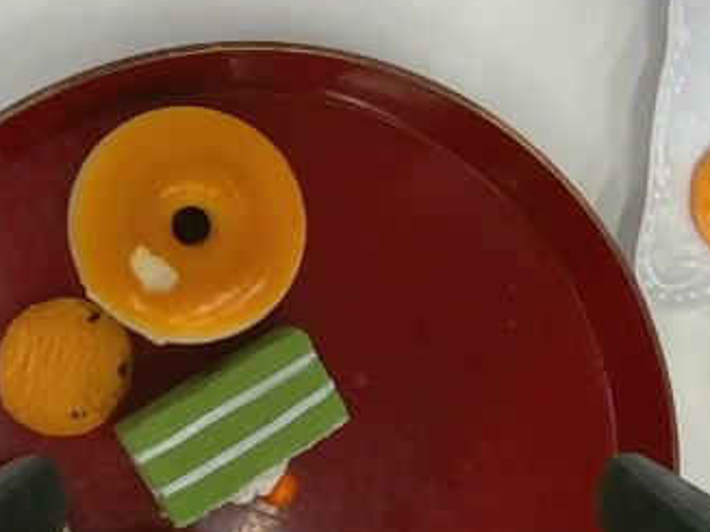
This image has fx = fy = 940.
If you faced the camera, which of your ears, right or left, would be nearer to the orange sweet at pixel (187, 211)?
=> Right
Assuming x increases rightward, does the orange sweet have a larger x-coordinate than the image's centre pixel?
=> No
